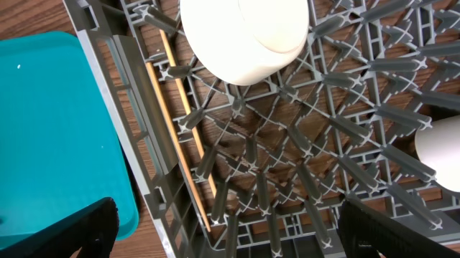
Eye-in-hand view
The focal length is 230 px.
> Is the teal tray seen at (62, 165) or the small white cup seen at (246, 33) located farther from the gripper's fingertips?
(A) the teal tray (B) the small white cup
A
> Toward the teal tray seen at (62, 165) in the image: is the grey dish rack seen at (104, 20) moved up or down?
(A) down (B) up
A
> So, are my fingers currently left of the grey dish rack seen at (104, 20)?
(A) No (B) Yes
A
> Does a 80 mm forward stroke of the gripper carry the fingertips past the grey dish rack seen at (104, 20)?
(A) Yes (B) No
B
